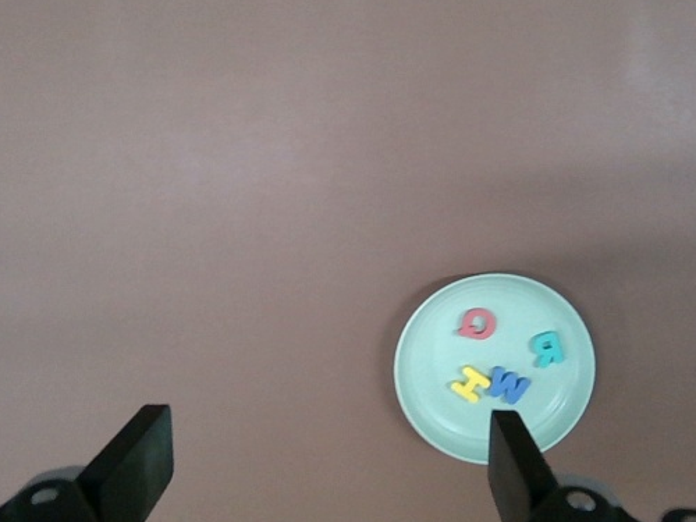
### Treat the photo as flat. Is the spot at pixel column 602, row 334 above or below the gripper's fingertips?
The spot at pixel column 602, row 334 appears above the gripper's fingertips in the photo.

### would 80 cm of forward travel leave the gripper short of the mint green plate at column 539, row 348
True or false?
False.

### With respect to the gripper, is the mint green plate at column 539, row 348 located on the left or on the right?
Hmm, right.

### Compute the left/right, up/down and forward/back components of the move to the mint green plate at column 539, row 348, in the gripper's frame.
Go 18.7 cm to the right, 9.0 cm down and 38.1 cm forward.

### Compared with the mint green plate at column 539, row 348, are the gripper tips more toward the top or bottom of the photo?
The gripper tips are closer to the bottom edge than the mint green plate at column 539, row 348.

